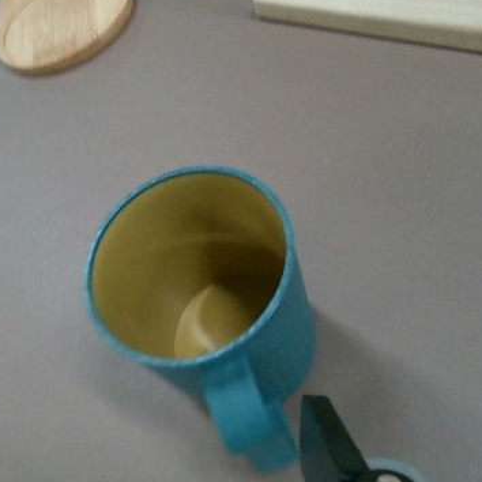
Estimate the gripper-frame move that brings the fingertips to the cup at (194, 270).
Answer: right by 1.8 cm, up by 3.1 cm, forward by 10.7 cm
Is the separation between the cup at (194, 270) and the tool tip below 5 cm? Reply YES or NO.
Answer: NO
